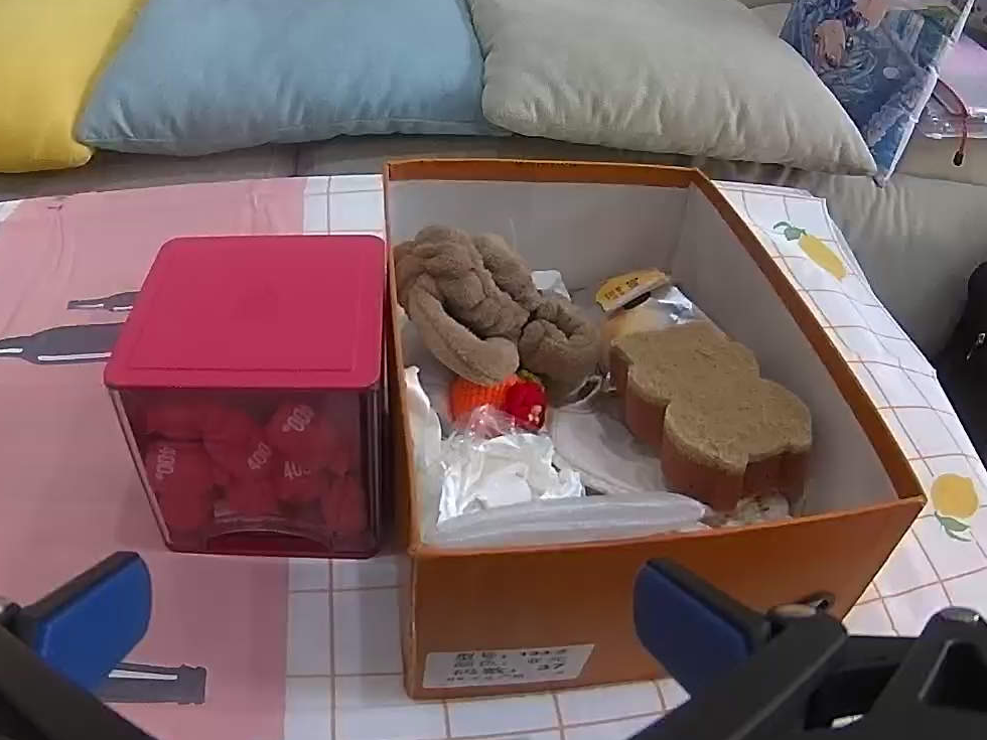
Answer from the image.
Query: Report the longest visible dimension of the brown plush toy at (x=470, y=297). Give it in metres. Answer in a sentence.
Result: End to end, the brown plush toy at (x=470, y=297) spans about 0.122 m.
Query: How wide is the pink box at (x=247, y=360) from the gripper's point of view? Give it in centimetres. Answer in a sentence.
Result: The pink box at (x=247, y=360) is approximately 11.8 cm in width.
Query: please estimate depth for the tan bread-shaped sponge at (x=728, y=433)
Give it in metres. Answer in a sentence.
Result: The tan bread-shaped sponge at (x=728, y=433) has a depth from the camera of 0.325 m.
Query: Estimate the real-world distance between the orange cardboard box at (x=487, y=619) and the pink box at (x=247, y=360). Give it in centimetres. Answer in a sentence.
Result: The distance from the orange cardboard box at (x=487, y=619) to the pink box at (x=247, y=360) is 14.3 cm.
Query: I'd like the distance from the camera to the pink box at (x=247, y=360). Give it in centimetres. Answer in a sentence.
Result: Relative to the camera, the pink box at (x=247, y=360) sits at a depth of 31.1 cm.
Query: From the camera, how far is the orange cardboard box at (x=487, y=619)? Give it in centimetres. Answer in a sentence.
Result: Seen from the camera, the orange cardboard box at (x=487, y=619) lies at a depth of 26.7 cm.
